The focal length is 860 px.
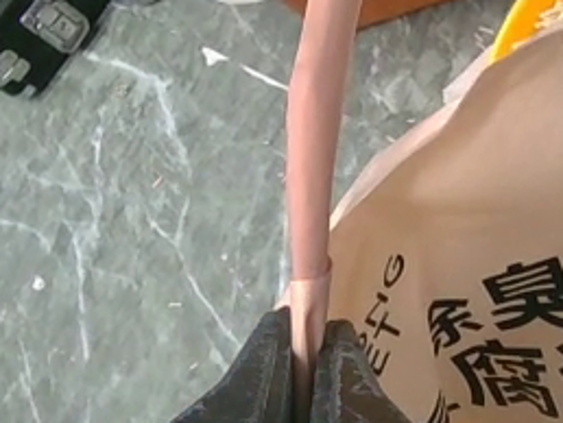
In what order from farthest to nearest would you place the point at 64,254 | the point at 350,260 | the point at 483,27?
1. the point at 64,254
2. the point at 483,27
3. the point at 350,260

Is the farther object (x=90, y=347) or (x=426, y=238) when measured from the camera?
(x=90, y=347)

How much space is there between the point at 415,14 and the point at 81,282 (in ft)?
0.83

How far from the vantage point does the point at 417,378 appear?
6.89 inches

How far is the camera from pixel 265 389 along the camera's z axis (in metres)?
0.10

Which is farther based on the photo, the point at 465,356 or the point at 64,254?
the point at 64,254

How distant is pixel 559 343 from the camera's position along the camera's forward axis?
187 mm

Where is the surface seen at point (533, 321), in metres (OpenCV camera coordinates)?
(0.055, 0.024, 0.183)

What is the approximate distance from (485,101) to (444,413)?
0.07 meters

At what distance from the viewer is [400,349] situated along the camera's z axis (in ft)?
0.56

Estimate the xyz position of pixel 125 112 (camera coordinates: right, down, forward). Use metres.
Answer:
(-0.099, -0.064, 0.561)

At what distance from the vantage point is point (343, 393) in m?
0.10

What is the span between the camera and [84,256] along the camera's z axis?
0.53 meters

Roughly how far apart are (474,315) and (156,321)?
33.2cm

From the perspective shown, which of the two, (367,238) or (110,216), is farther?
(110,216)

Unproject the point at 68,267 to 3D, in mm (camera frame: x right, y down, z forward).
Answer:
(-130, 35, 537)

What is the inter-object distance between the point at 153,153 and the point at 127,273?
0.253 feet

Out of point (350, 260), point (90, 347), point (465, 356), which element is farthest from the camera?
point (90, 347)

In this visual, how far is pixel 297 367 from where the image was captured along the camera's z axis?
4.75 inches

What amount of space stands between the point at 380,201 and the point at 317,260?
35 millimetres

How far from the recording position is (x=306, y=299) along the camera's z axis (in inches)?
5.08

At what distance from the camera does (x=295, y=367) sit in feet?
0.39
